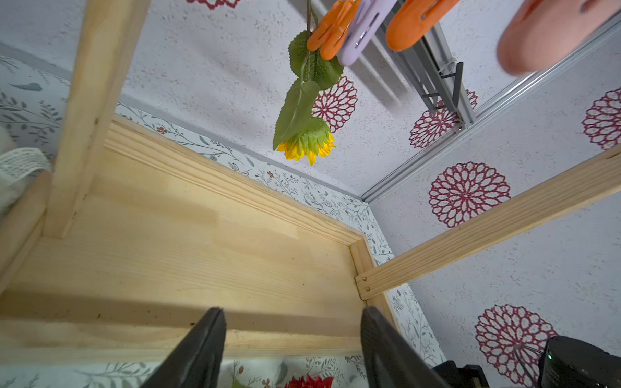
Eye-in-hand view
Question: What depth does the camera see the point at (72,152) at in m?
Answer: 0.149

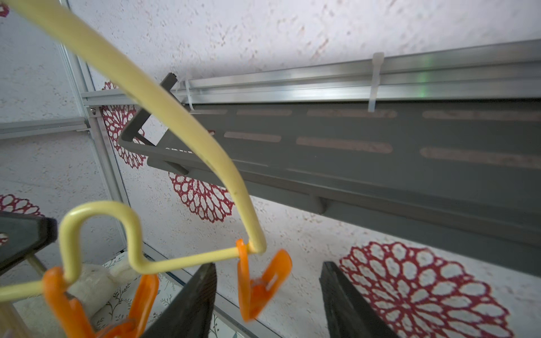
Question: What depth does the camera see the point at (243,275) at in m?
Answer: 0.110

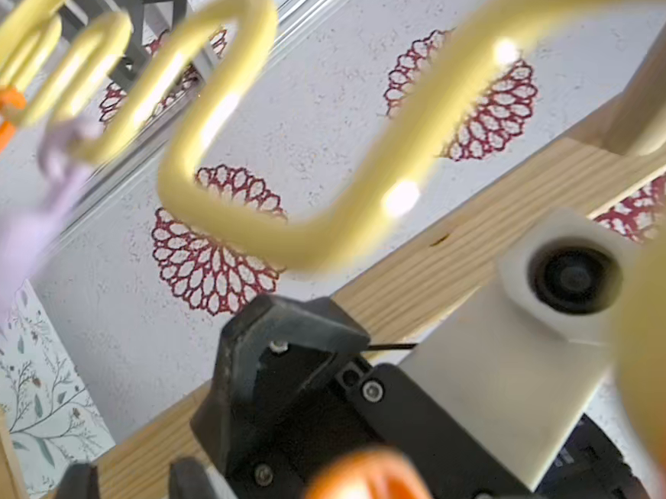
Question: What depth does the camera see the point at (537,371) at in m?
Answer: 0.193

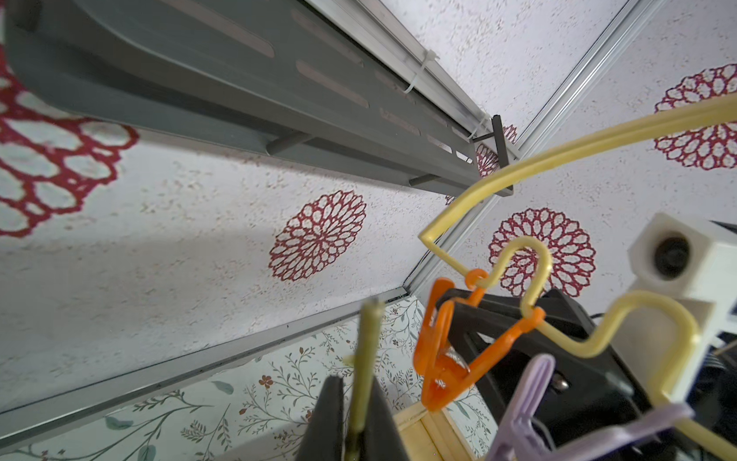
Question: What depth does the camera see the point at (710,448) at in m?
Answer: 0.134

